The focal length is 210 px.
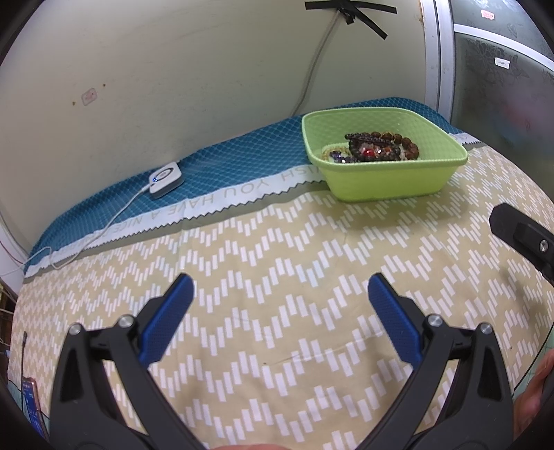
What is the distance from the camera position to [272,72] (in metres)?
0.31

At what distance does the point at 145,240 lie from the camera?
0.22 meters

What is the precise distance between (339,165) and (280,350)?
141mm

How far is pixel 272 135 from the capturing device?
0.35 meters

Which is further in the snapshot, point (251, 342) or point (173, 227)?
point (173, 227)

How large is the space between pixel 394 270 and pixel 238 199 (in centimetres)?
17.7

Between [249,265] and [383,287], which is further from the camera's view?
[249,265]

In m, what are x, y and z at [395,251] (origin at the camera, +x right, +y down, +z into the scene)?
(0.093, 0.026, 0.152)

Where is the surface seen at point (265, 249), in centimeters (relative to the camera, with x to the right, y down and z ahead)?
(-1.2, 2.5, 18.0)

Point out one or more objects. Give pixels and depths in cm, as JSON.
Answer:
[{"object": "teal patterned strip", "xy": [225, 162], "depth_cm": 32.2}, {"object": "tan cloth", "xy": [277, 311], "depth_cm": 13.9}, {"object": "lime-green basket", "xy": [391, 180], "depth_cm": 16.6}]

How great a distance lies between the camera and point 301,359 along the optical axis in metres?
0.11

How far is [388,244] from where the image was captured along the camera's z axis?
0.520 ft

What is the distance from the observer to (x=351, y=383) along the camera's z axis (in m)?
0.09

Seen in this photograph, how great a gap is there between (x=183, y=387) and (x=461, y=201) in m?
0.31

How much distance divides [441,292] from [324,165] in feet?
0.45

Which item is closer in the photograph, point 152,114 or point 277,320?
point 277,320

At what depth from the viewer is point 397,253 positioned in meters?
0.15

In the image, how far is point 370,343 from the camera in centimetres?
10.9
